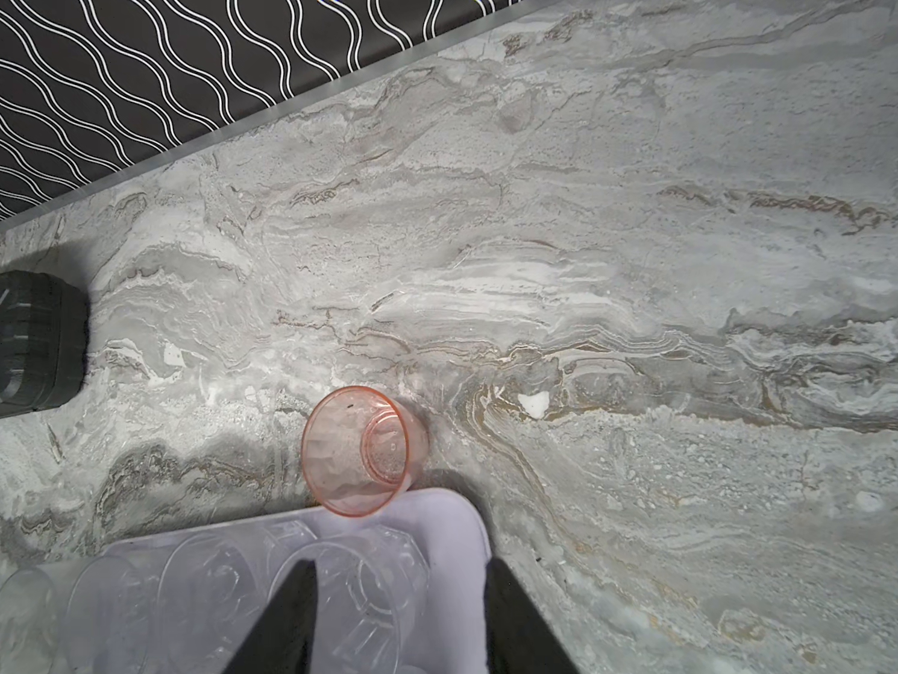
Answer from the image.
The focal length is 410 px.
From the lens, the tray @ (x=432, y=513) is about 11.7 inches away.
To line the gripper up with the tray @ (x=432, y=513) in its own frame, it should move 0.8 inches to the right and 5.6 inches down.
